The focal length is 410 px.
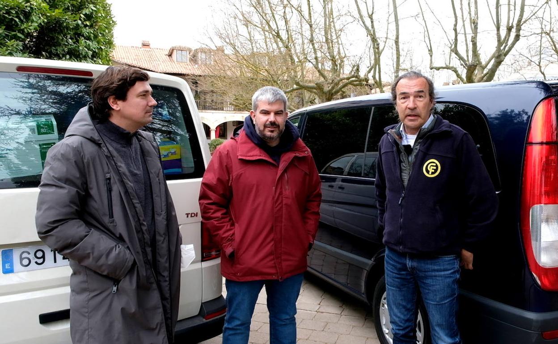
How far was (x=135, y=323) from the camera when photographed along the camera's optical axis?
5.88 feet

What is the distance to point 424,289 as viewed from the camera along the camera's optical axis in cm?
218

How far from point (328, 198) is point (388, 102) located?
105cm

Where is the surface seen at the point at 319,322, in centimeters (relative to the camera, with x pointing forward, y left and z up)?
(364, -36, -135)

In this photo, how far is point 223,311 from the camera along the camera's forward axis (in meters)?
2.54

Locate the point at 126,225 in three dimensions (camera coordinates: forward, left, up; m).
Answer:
(1.75, 0.66, -0.23)

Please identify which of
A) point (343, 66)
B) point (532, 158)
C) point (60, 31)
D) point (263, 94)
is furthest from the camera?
point (343, 66)

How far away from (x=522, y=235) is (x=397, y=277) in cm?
67

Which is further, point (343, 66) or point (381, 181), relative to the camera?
point (343, 66)

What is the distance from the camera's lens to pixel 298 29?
12383mm

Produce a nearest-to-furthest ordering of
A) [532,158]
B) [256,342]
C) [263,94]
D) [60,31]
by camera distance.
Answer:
[532,158], [263,94], [256,342], [60,31]

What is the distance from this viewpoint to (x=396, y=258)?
228 centimetres

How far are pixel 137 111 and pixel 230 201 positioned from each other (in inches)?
30.0

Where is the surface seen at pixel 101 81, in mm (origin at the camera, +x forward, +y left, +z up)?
(1837, 801, 411)

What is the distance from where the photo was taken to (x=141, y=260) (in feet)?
5.89

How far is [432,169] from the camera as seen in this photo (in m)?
2.05

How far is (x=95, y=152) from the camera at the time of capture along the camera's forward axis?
5.68ft

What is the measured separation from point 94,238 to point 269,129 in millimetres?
1086

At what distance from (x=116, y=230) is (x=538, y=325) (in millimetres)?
1973

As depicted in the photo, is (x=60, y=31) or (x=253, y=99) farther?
(x=60, y=31)

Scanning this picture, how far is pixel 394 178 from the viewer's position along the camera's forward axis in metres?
2.21

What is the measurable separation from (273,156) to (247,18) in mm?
11255

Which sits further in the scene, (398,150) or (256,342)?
(256,342)
